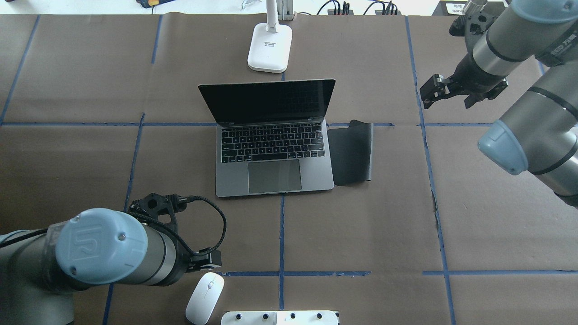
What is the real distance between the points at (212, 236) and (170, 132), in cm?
31.9
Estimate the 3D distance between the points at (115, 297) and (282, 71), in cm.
73.7
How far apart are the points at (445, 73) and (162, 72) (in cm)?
86.1
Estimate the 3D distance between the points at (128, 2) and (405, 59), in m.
1.037
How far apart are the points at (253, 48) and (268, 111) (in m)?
0.222
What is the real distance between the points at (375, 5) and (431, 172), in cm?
70.6
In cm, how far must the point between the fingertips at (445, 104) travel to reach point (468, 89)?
12.9
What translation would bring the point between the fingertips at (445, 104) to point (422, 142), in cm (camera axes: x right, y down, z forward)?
2.8, 7.2, 18.6
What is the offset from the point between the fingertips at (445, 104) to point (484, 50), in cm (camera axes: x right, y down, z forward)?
-3.4, -4.9, -19.7
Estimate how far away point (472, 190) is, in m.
0.831
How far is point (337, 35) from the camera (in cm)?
101.8
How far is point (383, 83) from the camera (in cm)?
94.6
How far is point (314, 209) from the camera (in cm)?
81.5
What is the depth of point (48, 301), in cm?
34.2
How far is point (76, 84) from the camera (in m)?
0.937
